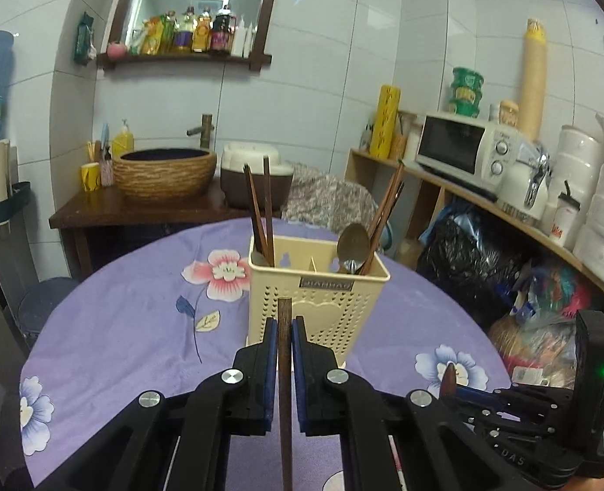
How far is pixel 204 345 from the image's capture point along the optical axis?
0.321 m

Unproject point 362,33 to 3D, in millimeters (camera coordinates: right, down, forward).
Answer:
(340, -1113, 1058)

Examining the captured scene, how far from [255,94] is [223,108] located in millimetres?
158

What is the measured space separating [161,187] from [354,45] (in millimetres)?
1164

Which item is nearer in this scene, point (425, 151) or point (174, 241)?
point (174, 241)

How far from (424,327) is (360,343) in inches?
5.61

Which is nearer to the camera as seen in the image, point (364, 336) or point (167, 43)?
point (364, 336)

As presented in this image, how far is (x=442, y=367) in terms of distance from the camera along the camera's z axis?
35.1cm

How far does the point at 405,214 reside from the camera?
49.50 inches

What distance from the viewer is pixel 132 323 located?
0.319 metres

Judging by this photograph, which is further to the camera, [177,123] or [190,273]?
[177,123]

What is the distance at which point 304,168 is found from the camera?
1.062 meters

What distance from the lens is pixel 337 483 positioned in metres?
0.186

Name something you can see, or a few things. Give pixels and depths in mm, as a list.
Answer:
- dark brown chopstick [285, 383]: 110 mm
- cream perforated utensil holder [320, 295]: 260 mm
- metal spoon [352, 245]: 297 mm
- woven basin [164, 173]: 699 mm
- round table [132, 313]: 336 mm
- microwave [459, 149]: 834 mm

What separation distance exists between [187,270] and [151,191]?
0.414 metres

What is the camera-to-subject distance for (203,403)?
0.060m

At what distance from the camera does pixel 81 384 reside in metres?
0.205

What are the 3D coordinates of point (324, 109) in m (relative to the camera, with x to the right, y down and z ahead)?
(0.117, -0.673, 1.210)
